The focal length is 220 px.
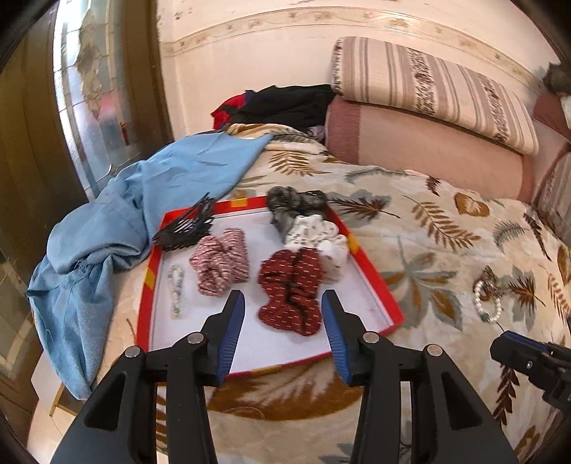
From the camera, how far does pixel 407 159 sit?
0.535 m

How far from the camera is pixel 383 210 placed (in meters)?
0.372

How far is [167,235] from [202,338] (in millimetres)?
239

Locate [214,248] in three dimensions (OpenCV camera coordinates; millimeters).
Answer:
(-83, 11, 252)

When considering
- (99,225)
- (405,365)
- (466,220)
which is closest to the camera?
(405,365)

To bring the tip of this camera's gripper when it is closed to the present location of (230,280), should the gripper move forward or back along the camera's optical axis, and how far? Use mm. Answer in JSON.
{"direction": "forward", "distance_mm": 89}

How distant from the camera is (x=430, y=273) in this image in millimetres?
260

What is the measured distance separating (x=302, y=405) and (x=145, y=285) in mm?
209

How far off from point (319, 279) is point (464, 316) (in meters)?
0.210

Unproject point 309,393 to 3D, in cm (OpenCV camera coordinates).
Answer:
(2.2, 13.6, 15.8)

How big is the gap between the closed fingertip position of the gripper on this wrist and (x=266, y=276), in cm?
9.2

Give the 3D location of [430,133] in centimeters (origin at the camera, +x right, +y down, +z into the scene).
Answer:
(42.2, -30.4, 47.2)

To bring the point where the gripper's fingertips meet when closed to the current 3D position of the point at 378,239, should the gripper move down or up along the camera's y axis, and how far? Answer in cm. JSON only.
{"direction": "up", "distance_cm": 3.5}

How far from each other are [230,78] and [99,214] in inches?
34.20

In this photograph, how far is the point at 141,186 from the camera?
1.321 feet

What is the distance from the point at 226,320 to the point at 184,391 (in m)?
0.042

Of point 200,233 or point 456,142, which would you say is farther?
point 456,142

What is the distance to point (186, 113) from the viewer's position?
3.254ft

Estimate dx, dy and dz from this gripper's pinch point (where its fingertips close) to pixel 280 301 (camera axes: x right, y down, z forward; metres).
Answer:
(-0.003, 0.025, 0.074)

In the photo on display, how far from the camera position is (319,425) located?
0.134 m

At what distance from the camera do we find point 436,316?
8.24 inches

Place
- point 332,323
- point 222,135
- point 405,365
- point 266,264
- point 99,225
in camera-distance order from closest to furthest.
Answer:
point 405,365 → point 332,323 → point 266,264 → point 99,225 → point 222,135

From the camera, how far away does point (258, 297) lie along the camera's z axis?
0.236 meters

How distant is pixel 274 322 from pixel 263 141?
1.703ft

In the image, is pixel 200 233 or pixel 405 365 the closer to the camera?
pixel 405 365

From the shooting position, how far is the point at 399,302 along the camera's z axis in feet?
0.756

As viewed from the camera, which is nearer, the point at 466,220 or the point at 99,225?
the point at 99,225
